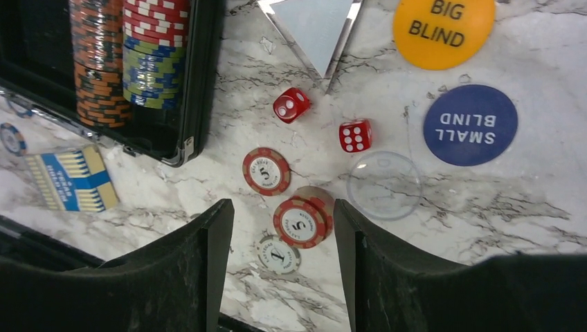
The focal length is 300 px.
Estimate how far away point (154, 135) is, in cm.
22.7
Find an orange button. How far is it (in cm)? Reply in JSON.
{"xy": [441, 27], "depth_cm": 15.8}
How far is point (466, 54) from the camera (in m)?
0.158
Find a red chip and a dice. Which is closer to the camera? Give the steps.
Red chip: at (266, 167), depth: about 23.2 cm
Dice: at (292, 103), depth: about 18.9 cm
Compare the depths: 18.9 < 23.2
Closer: dice
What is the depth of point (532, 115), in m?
0.161
